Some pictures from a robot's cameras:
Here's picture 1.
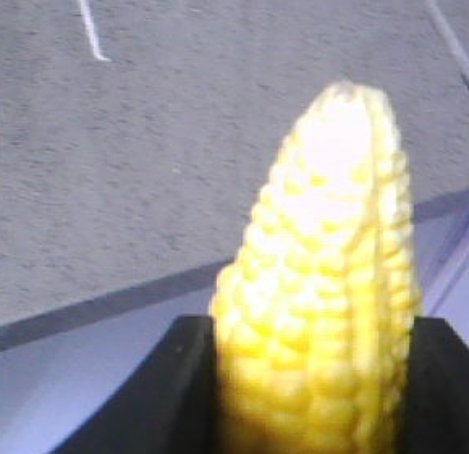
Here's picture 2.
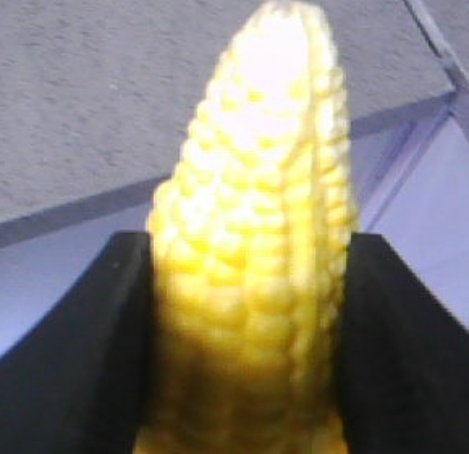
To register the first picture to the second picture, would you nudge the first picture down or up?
Up
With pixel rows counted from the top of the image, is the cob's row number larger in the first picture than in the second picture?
Yes
